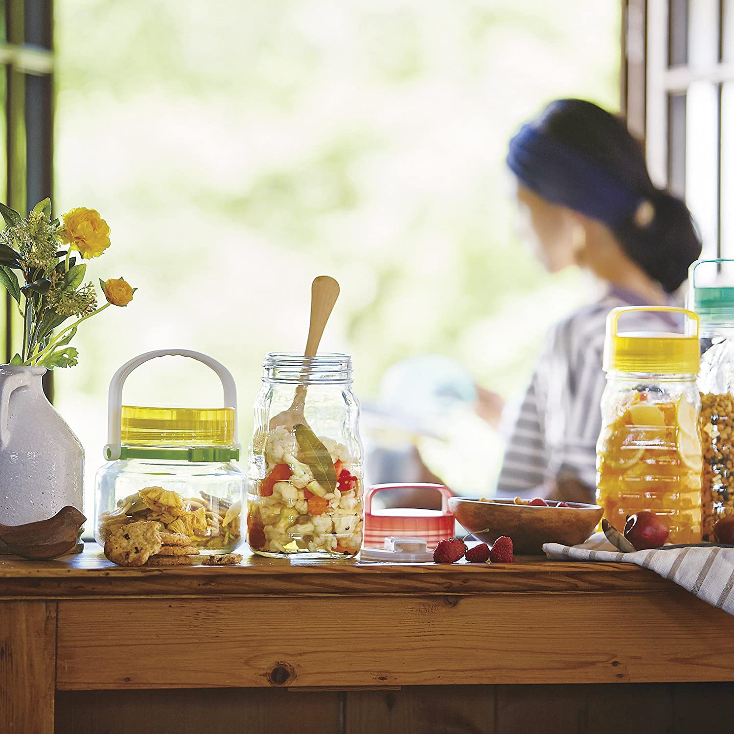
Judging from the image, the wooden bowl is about 0.15 m long.
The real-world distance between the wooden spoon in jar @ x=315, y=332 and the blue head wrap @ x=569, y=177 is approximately 0.45 m.
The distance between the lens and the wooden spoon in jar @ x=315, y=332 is 1.44 m.
